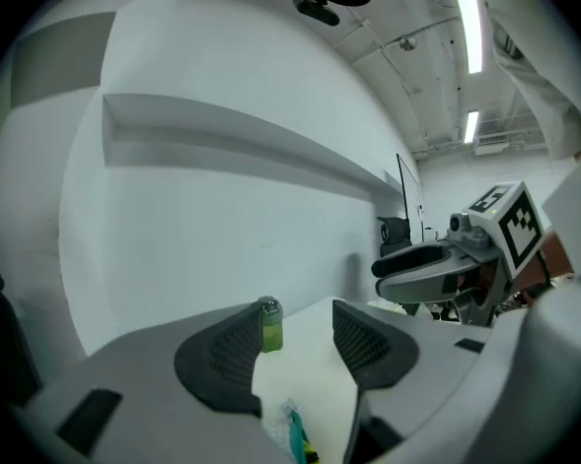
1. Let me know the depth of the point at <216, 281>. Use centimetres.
about 47.6 cm
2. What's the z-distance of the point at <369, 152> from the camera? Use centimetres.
about 96.4 cm
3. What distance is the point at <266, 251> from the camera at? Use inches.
about 23.6 in
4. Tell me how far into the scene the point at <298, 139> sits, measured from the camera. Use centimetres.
about 55.5 cm
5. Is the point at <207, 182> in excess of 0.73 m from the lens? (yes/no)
no
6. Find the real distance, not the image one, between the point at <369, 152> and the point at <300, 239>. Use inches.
about 35.0 in
